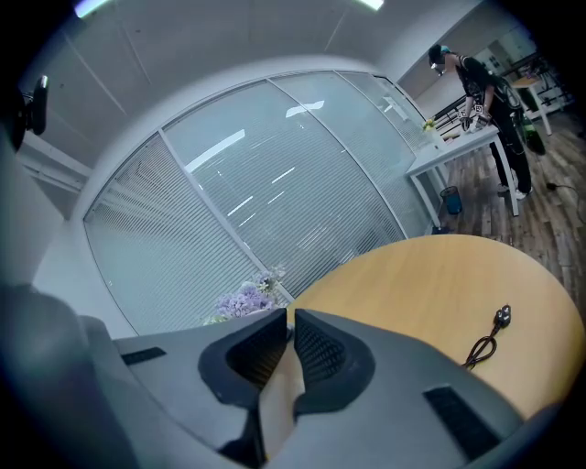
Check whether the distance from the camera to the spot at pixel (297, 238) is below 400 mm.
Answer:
no
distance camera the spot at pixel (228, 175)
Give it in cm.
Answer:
The depth is 74.2 cm.
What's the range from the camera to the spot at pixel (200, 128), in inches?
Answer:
Approximately 27.8 in.
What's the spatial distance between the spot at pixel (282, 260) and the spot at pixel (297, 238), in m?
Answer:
Close to 0.155 m.
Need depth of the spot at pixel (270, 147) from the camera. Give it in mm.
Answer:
Its depth is about 803 mm.
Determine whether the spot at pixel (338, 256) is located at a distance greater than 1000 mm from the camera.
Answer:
no
